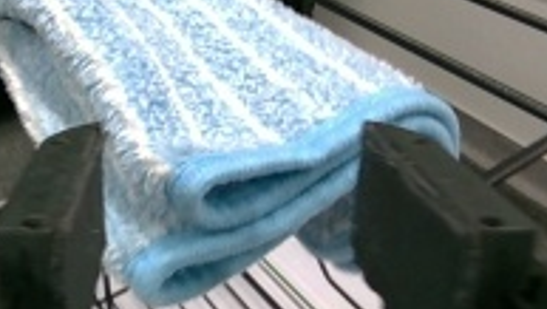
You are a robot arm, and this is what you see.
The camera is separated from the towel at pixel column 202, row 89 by 5.8 inches.
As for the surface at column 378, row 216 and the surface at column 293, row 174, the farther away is the surface at column 293, row 174.
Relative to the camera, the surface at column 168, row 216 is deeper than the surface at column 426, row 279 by 1.4 inches.
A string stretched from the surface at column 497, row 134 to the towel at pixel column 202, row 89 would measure 60.6 inches.
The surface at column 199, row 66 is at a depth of 6.3 inches.
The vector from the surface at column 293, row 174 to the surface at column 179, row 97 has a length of 1.4 inches.
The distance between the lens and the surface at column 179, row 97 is 5.6 inches.
